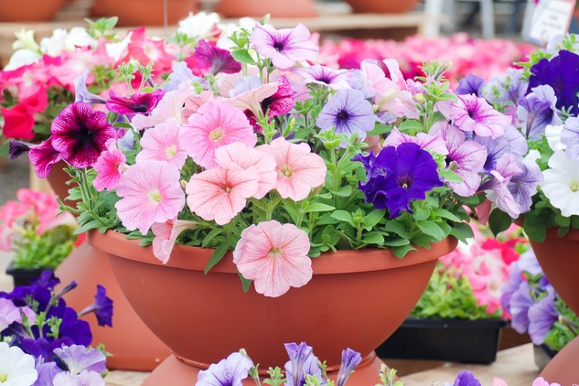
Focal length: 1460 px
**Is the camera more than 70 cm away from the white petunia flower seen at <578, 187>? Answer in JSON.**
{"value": true}

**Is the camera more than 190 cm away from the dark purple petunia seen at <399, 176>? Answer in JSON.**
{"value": false}

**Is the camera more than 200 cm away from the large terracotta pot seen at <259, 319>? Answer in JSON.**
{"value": false}

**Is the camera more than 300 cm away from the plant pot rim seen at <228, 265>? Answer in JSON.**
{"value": false}

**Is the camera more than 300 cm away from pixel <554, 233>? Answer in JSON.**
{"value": false}

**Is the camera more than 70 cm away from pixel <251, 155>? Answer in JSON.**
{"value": true}

